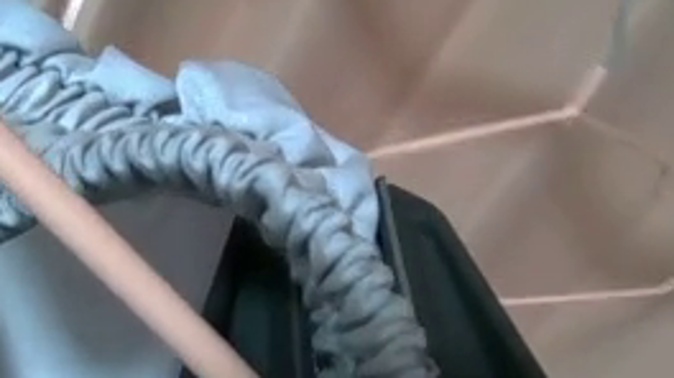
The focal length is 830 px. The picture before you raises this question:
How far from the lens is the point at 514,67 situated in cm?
53.5

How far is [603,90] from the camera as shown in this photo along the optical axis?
0.515 metres

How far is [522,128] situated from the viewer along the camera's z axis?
54.5cm

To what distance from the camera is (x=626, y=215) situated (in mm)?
545

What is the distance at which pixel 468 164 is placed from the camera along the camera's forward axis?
568mm

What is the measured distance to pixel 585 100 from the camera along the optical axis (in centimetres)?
52.2
